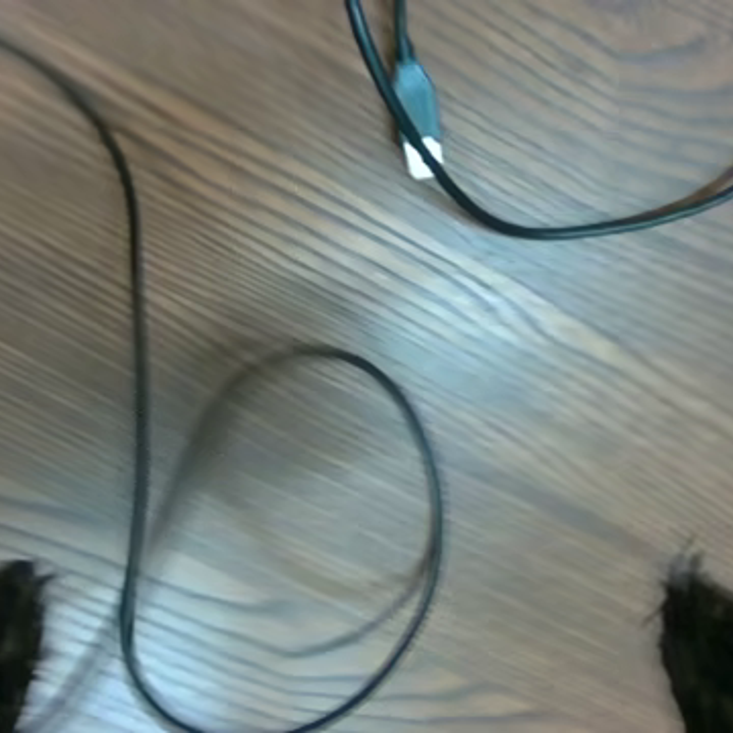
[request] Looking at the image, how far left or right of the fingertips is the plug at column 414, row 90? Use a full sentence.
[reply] The off-center distance of the plug at column 414, row 90 from the gripper centerline is 0.8 inches to the right.
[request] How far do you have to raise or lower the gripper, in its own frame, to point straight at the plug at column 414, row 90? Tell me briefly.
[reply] Go 2.2 inches up.
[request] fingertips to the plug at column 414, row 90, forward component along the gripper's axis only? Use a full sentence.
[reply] The fingertips would come level with the plug at column 414, row 90 after a forward move of 7.8 inches.
